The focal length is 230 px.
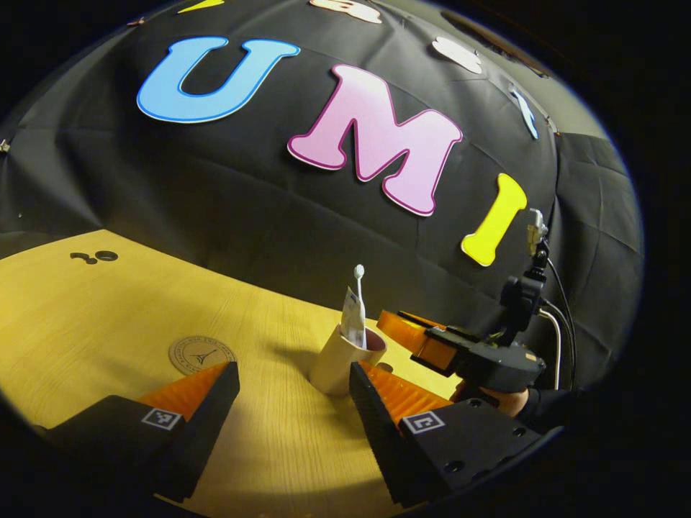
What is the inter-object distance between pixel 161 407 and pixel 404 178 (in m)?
0.54

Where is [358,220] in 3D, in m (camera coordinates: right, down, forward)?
(0.029, -0.093, 0.486)

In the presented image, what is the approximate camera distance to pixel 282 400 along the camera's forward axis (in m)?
0.22

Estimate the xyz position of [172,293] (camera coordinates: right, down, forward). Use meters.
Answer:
(-0.296, 0.069, 0.313)

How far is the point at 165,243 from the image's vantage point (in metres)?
0.41

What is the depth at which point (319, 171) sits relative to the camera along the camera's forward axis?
424 mm

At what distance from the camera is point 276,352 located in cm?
31.3

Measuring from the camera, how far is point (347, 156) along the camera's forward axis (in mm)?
423

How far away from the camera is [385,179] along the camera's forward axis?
461mm

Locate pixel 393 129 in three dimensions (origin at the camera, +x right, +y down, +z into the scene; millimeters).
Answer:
(119, -317, 424)

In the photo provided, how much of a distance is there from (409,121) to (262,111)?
0.32 meters

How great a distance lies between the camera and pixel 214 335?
277mm

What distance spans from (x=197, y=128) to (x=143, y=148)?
13.9cm

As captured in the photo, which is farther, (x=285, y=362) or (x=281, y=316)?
(x=281, y=316)

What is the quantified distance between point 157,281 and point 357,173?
460 millimetres

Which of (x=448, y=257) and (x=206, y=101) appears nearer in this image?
(x=206, y=101)

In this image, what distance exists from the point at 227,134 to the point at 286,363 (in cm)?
47.2

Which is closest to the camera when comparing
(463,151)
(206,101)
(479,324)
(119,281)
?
(119,281)

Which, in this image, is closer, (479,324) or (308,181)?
(308,181)

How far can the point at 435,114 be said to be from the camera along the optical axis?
433 millimetres

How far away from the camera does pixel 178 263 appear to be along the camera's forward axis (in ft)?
1.40

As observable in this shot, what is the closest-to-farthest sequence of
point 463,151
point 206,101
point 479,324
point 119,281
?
point 119,281
point 206,101
point 463,151
point 479,324

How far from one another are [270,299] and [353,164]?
1.222ft
